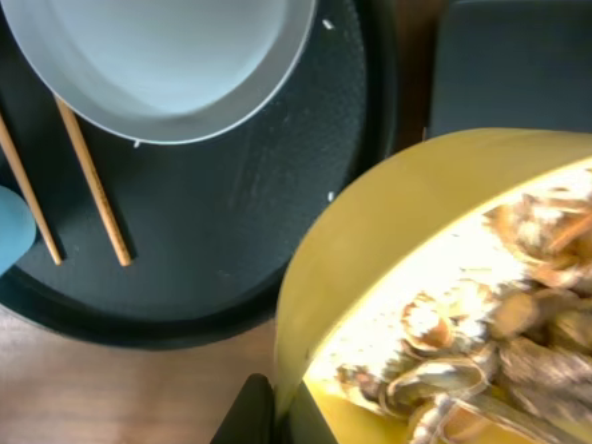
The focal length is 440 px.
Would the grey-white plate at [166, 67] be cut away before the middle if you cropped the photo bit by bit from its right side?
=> no
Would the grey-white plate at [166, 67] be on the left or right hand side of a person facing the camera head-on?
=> right
